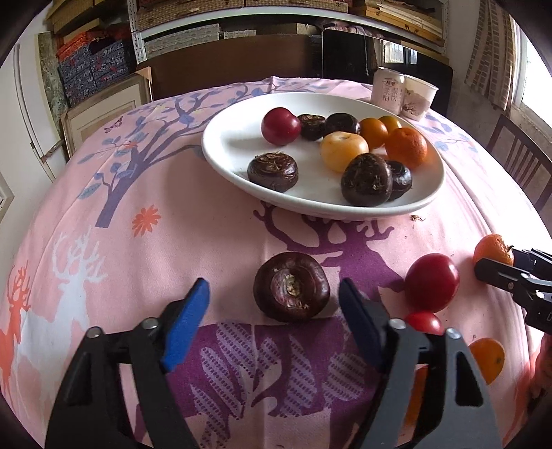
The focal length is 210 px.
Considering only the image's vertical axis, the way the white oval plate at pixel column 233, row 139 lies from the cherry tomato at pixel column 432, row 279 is up.
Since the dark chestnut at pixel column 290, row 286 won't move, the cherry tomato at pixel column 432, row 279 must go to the left in the image to meet it.
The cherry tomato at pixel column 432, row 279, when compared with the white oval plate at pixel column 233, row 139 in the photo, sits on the right.
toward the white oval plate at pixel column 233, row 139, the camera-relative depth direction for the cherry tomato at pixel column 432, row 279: farther
